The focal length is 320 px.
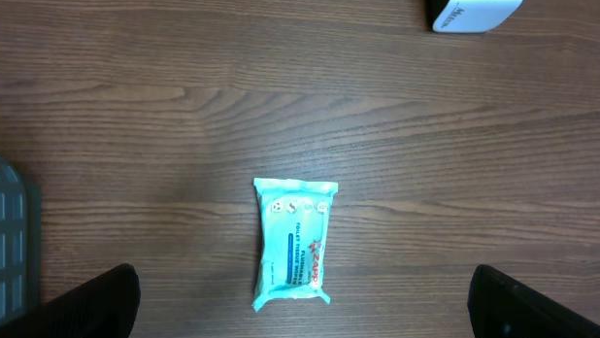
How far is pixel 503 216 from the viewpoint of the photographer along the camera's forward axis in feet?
1.246

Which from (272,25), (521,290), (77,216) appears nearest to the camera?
(521,290)

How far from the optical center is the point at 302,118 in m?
0.353

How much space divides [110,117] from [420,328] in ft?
1.333

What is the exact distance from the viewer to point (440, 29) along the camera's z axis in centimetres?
38.1

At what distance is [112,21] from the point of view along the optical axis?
331 millimetres

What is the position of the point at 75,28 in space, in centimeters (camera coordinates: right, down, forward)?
(-23.4, -14.6, 32.5)

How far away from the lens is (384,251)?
35.3 centimetres

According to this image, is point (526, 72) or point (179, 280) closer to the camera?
point (179, 280)

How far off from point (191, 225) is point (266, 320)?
0.125 metres

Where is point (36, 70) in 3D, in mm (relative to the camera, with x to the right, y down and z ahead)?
(-267, -100, 316)

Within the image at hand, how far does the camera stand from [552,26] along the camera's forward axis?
0.417 meters

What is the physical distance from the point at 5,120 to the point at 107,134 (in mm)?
95

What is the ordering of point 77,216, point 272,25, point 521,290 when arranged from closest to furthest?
point 521,290
point 77,216
point 272,25

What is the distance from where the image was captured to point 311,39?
0.363 m

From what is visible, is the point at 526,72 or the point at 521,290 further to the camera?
the point at 526,72

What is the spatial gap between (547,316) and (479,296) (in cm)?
2.2

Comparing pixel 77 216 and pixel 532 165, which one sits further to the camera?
pixel 532 165

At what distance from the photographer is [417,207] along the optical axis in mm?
364

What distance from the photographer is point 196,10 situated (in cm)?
34.6

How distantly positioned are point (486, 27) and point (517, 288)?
0.405 meters

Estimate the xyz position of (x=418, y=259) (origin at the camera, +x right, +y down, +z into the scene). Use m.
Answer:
(0.136, 0.104, 0.358)

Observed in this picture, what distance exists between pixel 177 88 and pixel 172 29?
0.066 metres
